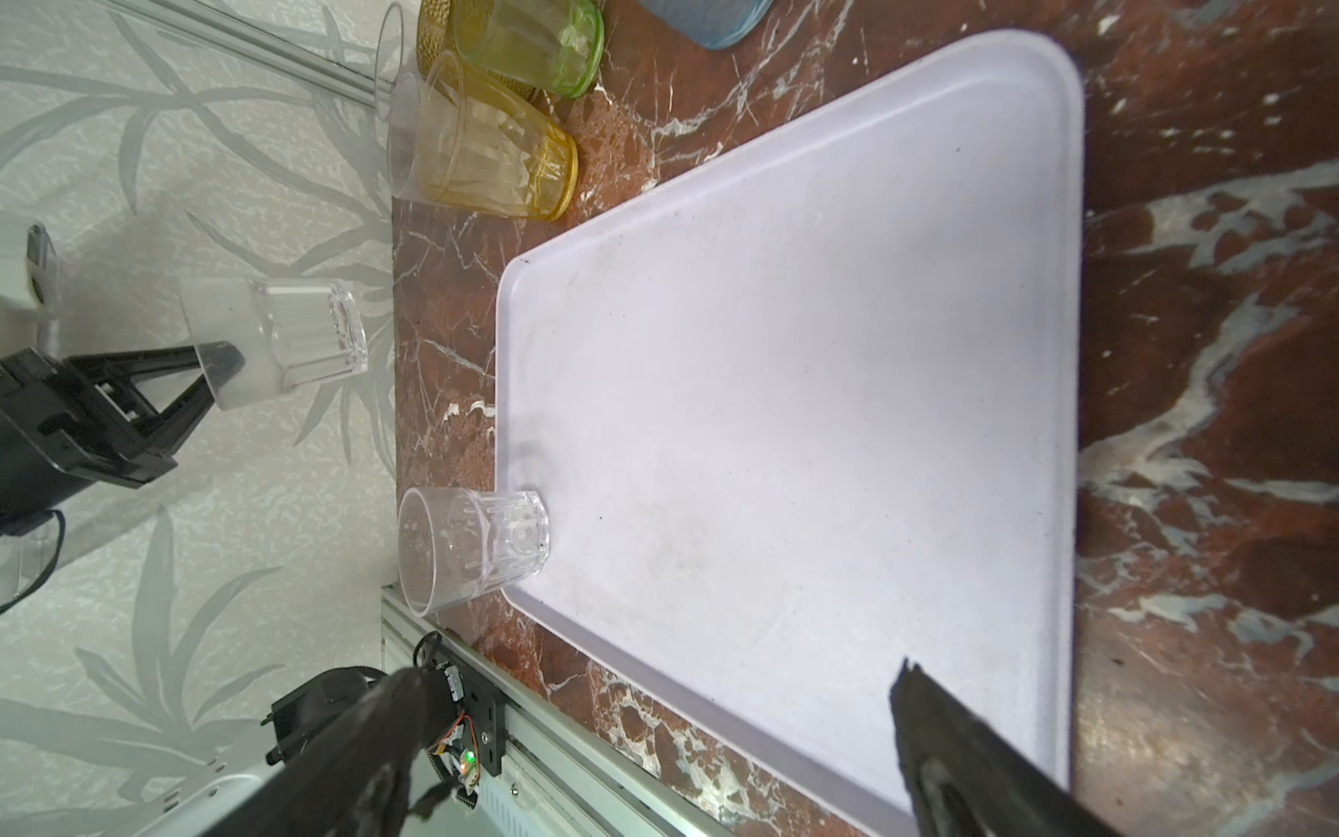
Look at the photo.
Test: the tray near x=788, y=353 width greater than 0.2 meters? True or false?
True.
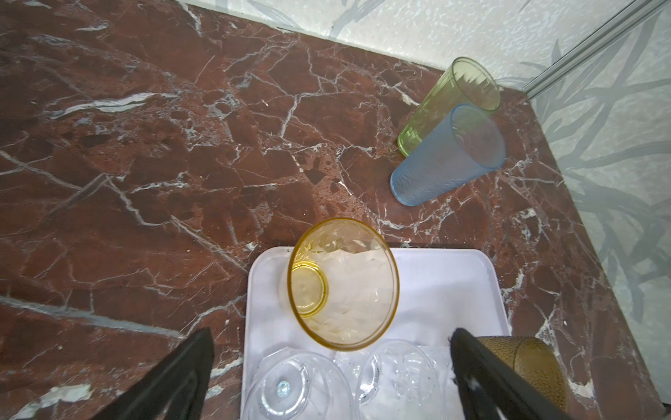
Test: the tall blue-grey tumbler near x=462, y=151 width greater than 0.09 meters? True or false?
False.
